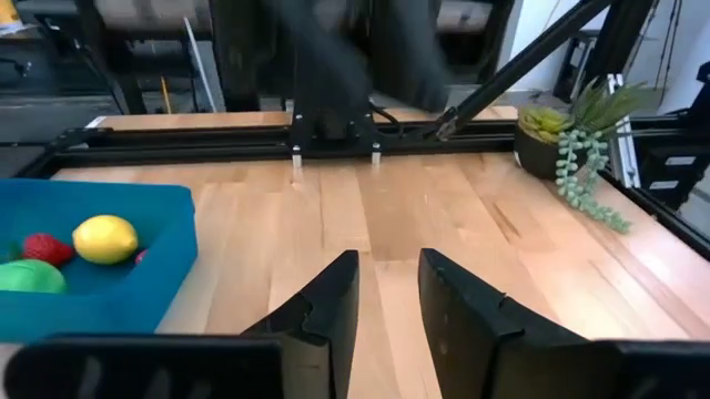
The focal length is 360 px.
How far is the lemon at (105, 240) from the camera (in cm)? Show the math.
Physical span ≈ 4.2 cm
Opposite edges: (105, 215), (105, 264)
Span in pixels = 264 − 215 = 49 px
Distance from the camera = focal length × physical span / span in pixels = 360 × 4.2 / 49 = 30.9 cm
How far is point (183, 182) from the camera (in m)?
0.439
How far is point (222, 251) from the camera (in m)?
0.343
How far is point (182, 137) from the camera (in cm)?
50.3
